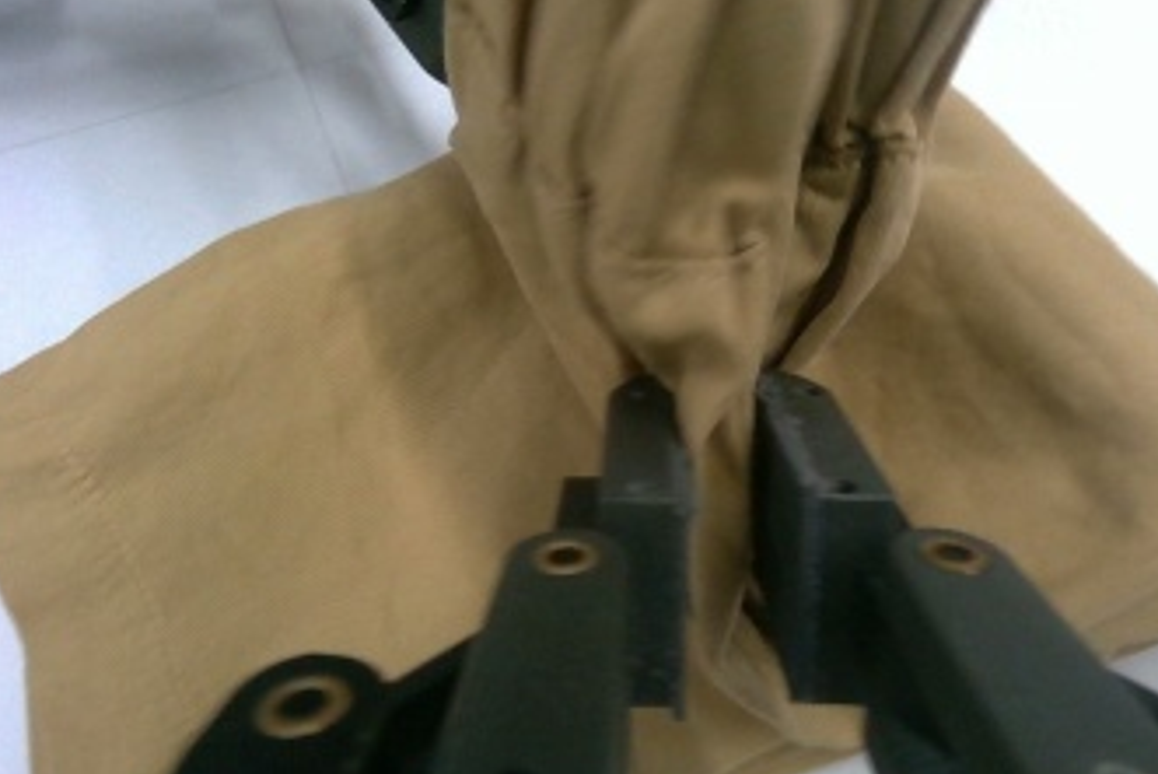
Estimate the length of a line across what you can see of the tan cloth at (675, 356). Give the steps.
Physical size ≈ 23.6 cm
Edges: (1, 586), (1081, 219)
Size in the image = √((1081 - 1)² + (586 - 219)²) = 1141 px
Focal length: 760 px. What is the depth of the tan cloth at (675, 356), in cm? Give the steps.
Distance = focal length · physical size / size in the image = 760 · 23.6 / 1141 = 15.7 cm
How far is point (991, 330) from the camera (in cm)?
15.0
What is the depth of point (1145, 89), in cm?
23.2
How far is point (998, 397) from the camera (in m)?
0.15
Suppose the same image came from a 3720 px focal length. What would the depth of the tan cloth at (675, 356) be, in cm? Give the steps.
Distance = focal length · physical size / size in the image = 3720 · 23.6 / 1141 = 76.9 cm
